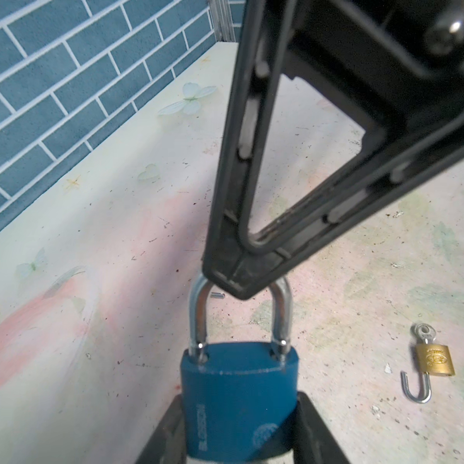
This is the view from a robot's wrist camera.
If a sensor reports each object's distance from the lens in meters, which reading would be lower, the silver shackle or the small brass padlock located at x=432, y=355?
the silver shackle
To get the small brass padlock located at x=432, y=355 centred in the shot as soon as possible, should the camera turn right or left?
right
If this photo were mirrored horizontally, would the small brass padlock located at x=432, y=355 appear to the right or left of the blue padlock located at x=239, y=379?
left
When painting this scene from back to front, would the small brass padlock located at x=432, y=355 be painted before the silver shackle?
yes
